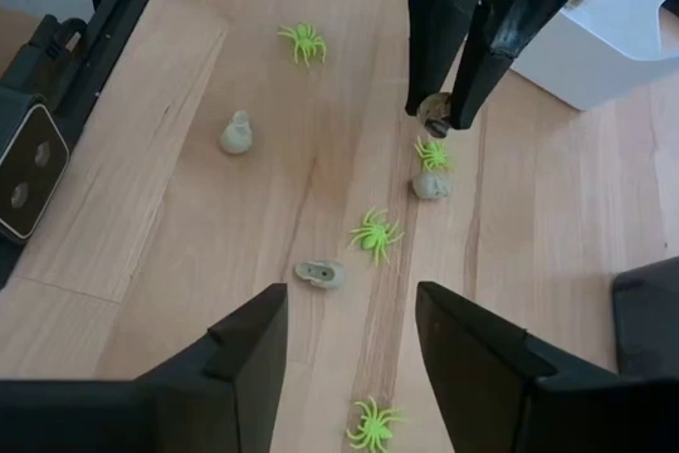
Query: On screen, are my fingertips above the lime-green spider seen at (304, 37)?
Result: no
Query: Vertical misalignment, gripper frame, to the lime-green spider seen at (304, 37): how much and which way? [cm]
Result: 7.7 up
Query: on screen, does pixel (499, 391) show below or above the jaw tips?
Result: below
